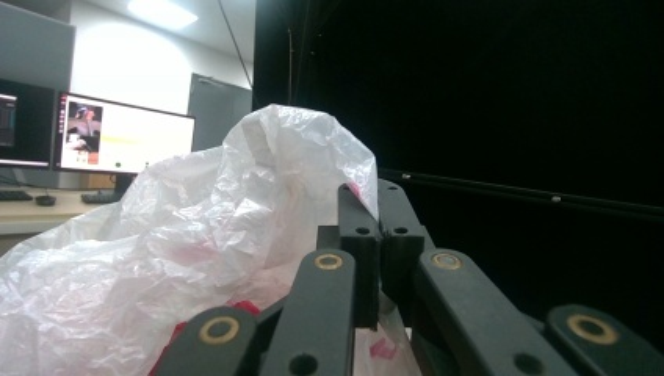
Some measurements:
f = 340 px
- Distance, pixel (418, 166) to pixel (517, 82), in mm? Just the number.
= 409
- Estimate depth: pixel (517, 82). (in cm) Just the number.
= 100.1
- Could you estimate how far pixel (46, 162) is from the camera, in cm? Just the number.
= 144.8
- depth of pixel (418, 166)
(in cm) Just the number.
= 123.9
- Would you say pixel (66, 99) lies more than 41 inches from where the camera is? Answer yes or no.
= yes
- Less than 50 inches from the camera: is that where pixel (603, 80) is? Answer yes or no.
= yes
